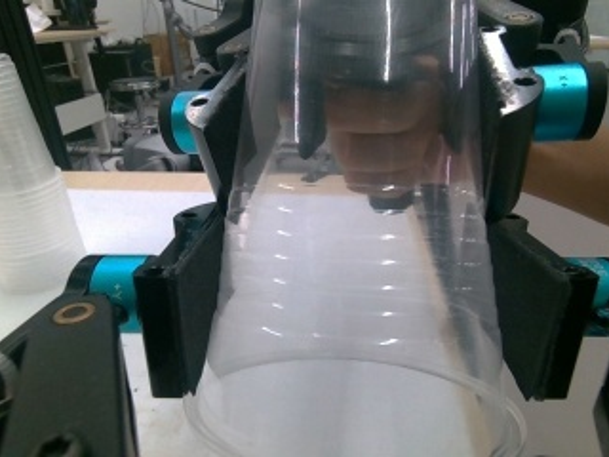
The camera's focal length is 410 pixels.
Operator: i need the depth for pixel (552,179)
(A) 42.1 cm
(B) 29.2 cm
Robot: (B) 29.2 cm
Operator: What's the as-the-crow-flies distance from pixel (552,179) to pixel (177,105)?
(A) 7.2 cm
(B) 3.7 cm
(C) 14.0 cm
(D) 27.1 cm
Robot: (D) 27.1 cm
Operator: how far between pixel (183,206) and pixel (115,162)
(A) 121.9 cm
(B) 206.8 cm
Robot: (B) 206.8 cm
Operator: Tell me if pixel (183,206) is beyond 60 cm from the camera.
(A) Yes
(B) No
Robot: (B) No
Operator: In this picture, how far from the camera is pixel (23,216)?
(A) 75.3 cm
(B) 48.9 cm
(C) 31.8 cm
Robot: (C) 31.8 cm
Operator: How much distance lies between pixel (179,341) and pixel (23,216), point to point?
(A) 31.1 cm
(B) 121.9 cm
(C) 241.3 cm
(D) 61.5 cm
Robot: (A) 31.1 cm
